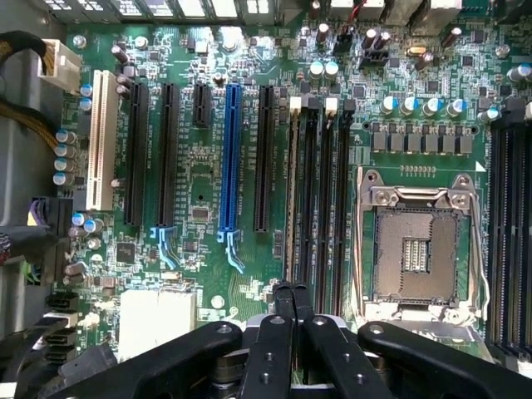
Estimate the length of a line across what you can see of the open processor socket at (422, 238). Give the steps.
Physical span ≈ 8.0 cm
Edges: (420, 320), (424, 188)
Apparent span = √((424 - 420)² + (320 - 188)²) = 132 px
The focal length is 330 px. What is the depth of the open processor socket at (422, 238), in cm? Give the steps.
Distance = focal length · physical span / apparent span = 330 · 8.0 / 132 = 20.0 cm
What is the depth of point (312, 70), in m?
0.198
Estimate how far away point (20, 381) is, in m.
0.187
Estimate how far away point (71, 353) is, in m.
0.206
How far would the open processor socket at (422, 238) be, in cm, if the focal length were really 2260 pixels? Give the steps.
Distance = focal length · physical span / apparent span = 2260 · 8.0 / 132 = 137.0 cm
